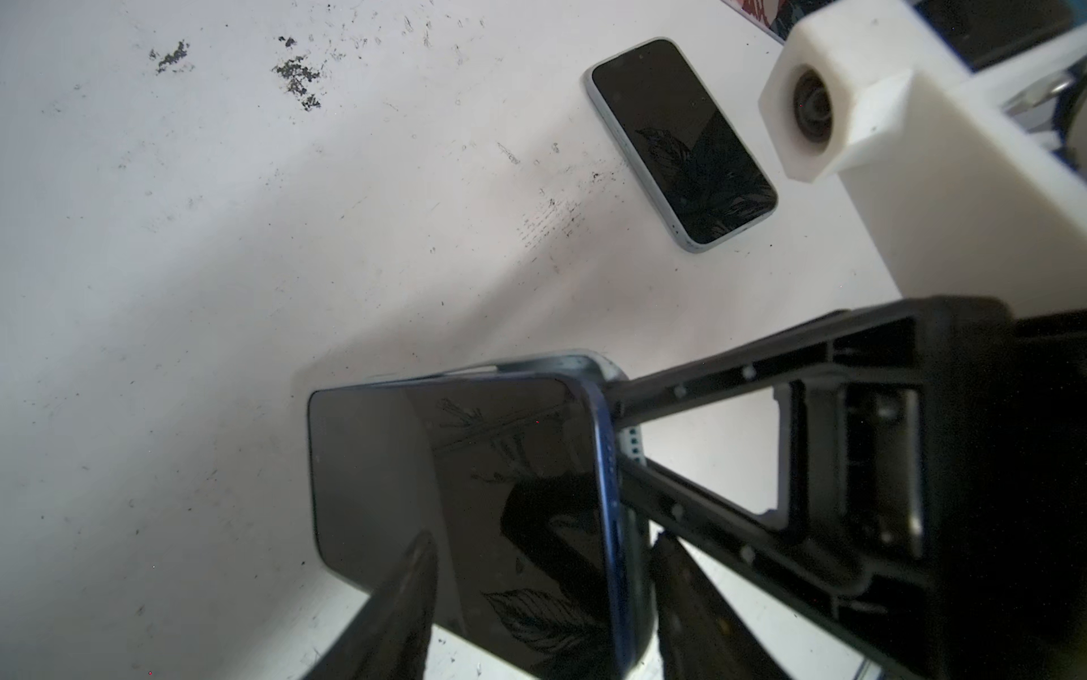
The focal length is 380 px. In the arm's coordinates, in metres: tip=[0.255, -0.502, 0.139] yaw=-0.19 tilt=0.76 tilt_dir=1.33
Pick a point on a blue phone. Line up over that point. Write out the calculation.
Blue phone: at (473, 457)
Going straight down, the gripper lands at: (538, 553)
Gap right in the image ≈ -0.018 m
Gap up in the image ≈ 0.022 m
Image right, in the arm's axes = (cos(yaw), sin(yaw)) = (cos(-0.19), sin(-0.19)) = (0.982, -0.189)
Image up, in the arm's axes = (-sin(yaw), cos(yaw)) = (0.189, 0.982)
Move = gap right × image right + gap up × image up = -0.018 × (0.982, -0.189) + 0.022 × (0.189, 0.982) = (-0.014, 0.025) m
New position = tip + move = (0.255, -0.502) + (-0.014, 0.025) = (0.241, -0.477) m
Distance to move = √((-0.014)² + 0.025²) = 0.029 m
Lined up before the move (within 0.02 m)? 0.029 ≥ 0.02, so no
